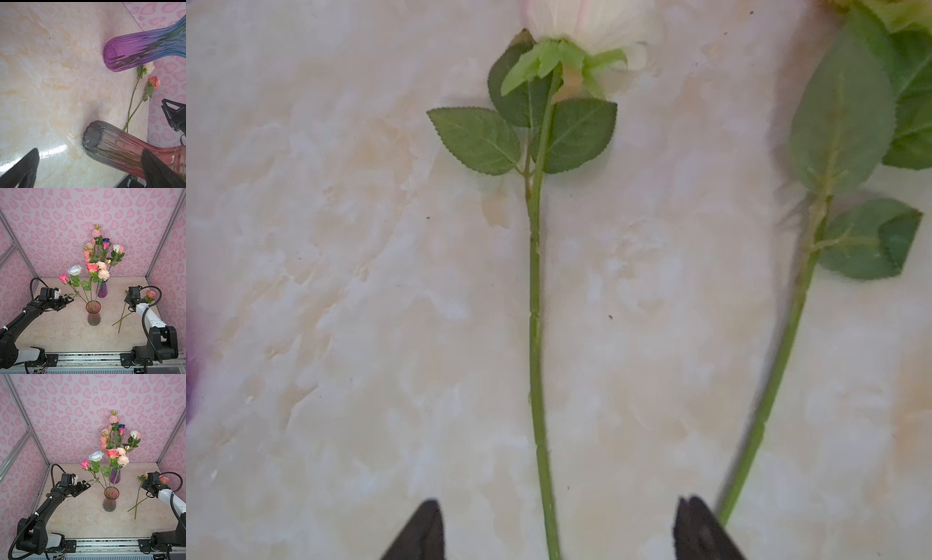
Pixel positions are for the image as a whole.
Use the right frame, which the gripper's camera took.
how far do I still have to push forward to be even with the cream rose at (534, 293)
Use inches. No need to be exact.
5 inches
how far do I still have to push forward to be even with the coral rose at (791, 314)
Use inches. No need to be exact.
4 inches
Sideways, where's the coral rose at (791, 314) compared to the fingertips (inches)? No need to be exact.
Right by 4 inches
